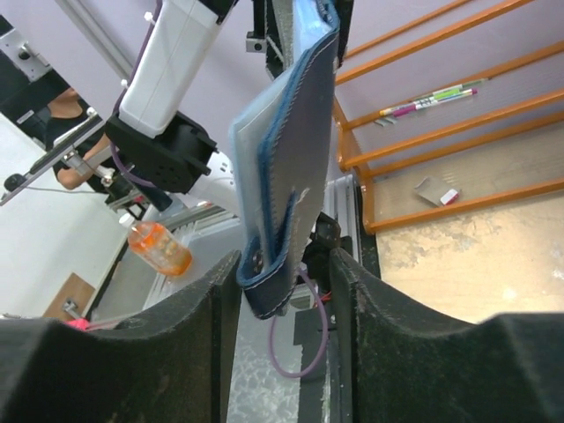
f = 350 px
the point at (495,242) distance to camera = 21.7 inches
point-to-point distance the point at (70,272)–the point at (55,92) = 78.8 inches
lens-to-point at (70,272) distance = 102.4 inches
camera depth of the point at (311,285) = 26.0 inches
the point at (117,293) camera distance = 104.0 inches
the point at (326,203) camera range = 32.6 inches
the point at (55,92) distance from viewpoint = 40.6 inches
